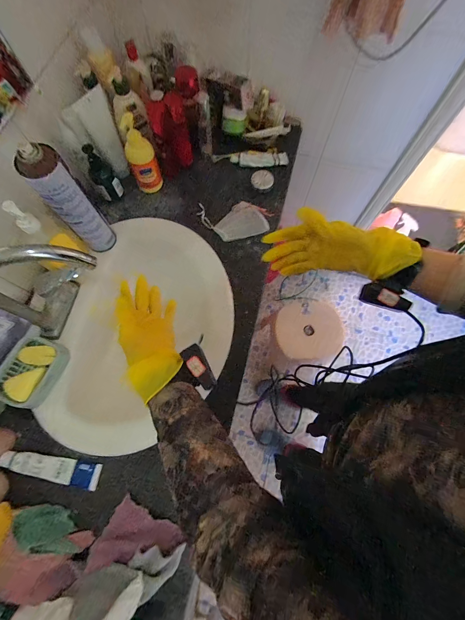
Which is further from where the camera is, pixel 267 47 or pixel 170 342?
pixel 267 47

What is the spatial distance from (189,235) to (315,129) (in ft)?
2.343

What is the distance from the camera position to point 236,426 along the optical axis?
1.181 metres

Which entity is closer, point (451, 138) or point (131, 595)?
point (131, 595)

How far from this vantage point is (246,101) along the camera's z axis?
65.0cm

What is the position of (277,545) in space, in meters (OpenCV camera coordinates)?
(0.036, 0.187, 0.218)

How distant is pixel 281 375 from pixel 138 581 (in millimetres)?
897

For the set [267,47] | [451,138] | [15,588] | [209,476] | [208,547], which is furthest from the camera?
[451,138]

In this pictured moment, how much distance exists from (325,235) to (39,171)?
437 mm

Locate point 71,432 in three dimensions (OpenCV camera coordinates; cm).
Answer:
(-29.4, 22.4, 50.2)

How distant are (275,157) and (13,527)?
91.0cm

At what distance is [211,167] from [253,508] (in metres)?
0.704

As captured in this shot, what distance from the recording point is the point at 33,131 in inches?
20.08

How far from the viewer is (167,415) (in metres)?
0.342

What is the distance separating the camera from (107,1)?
0.582m

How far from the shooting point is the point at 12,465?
0.485m

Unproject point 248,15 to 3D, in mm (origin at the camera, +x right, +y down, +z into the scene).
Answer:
(37, -667, 620)

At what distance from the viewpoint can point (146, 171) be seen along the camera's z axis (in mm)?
631

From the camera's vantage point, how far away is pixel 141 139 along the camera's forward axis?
58.8 cm

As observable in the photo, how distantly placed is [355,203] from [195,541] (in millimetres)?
1184

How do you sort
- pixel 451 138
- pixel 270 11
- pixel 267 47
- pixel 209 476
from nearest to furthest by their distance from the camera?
pixel 209 476, pixel 270 11, pixel 267 47, pixel 451 138

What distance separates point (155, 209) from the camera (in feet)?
2.311

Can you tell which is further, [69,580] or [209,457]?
[69,580]
